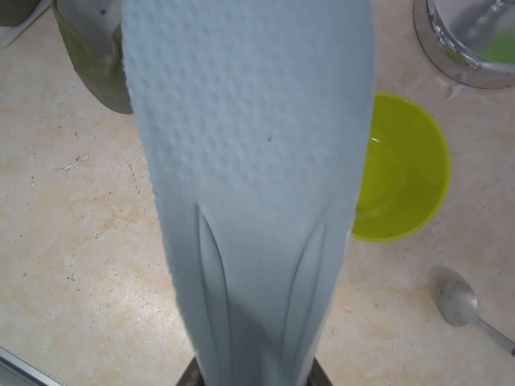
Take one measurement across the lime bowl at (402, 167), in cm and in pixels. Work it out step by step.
Real size ≈ 10.2 cm
Edge pixels: (395, 240), (418, 105)
Size in the image = sqrt((418 - 395)^2 + (240 - 105)^2) = 137 px
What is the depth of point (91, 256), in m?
0.26
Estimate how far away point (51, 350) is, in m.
0.26
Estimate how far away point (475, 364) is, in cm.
23.5
